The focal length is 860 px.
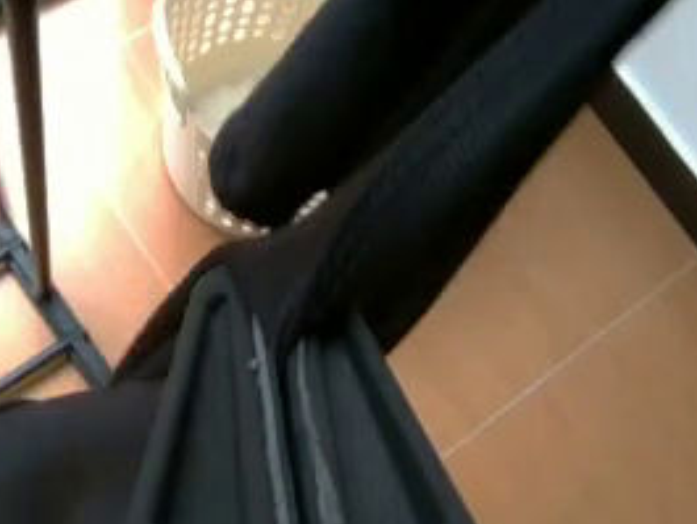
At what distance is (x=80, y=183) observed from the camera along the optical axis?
4.163ft

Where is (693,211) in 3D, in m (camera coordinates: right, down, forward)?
(0.566, -0.080, 1.555)

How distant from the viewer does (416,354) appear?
136.4 centimetres

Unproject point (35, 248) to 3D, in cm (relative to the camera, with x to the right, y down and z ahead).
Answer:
(-36.5, -1.7, 96.7)

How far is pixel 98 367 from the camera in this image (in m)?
1.156

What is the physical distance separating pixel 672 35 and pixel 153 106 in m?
0.808

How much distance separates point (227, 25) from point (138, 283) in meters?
0.407

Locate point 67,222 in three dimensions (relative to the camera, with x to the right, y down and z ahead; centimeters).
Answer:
(-41.8, -6.1, 124.3)

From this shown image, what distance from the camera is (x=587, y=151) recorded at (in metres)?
1.591

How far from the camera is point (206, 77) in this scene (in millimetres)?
1350

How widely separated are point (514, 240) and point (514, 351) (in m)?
0.191

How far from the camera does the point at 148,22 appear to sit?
55.21 inches

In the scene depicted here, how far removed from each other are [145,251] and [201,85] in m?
0.282

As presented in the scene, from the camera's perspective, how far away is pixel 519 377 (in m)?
1.397

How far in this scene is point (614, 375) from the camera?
1447 millimetres

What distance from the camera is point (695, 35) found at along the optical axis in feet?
4.624
